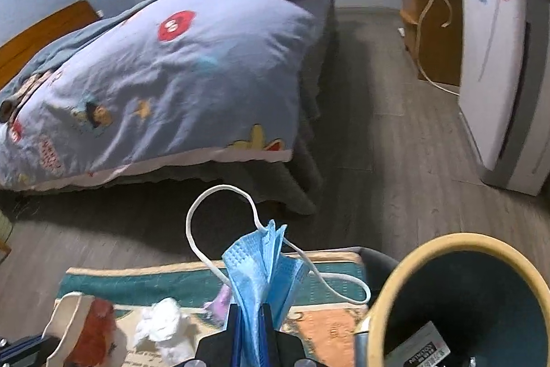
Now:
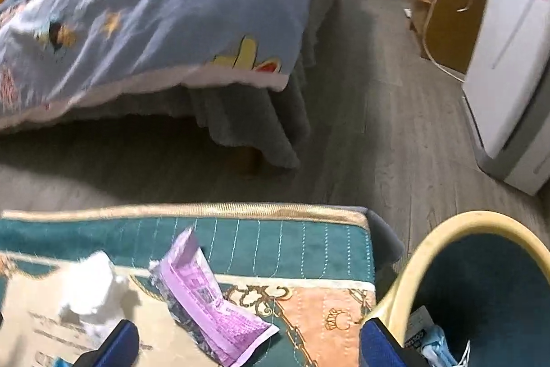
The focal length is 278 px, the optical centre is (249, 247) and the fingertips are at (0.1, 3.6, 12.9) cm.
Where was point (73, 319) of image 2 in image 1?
[148, 347]
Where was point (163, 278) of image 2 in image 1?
[216, 313]
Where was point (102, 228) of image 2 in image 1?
[165, 280]
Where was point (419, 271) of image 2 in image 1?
[392, 291]
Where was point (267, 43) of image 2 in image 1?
[271, 128]
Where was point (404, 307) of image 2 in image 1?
[380, 318]
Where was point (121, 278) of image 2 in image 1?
[186, 315]
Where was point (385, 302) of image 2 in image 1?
[368, 315]
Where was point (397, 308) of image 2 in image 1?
[375, 319]
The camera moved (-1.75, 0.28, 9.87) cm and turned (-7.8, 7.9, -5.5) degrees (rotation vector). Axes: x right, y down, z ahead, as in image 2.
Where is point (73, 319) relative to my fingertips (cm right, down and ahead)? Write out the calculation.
Same point in image 1: (148, 347)
Lens distortion: too large to triangulate
Depth ≈ 22.6 cm
Right of the camera ≈ -17.3 cm
Down from the camera ≈ 7.1 cm
Offset = (right, down, depth) - fingertips = (-17.3, 7.1, 22.6) - (0.1, 3.6, 12.9) = (-17.4, 3.5, 9.7) cm
Is that point where the fingertips would close? no
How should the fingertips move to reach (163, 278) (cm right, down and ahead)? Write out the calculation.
Same point in image 1: (216, 313)
Lens distortion: too large to triangulate
Depth ≈ 20.7 cm
Right of the camera ≈ -6.6 cm
Down from the camera ≈ 2.4 cm
Offset = (right, down, depth) - fingertips = (-6.6, 2.4, 20.7) - (0.1, 3.6, 12.9) = (-6.7, -1.2, 7.8) cm
Is that point where the fingertips would close? no
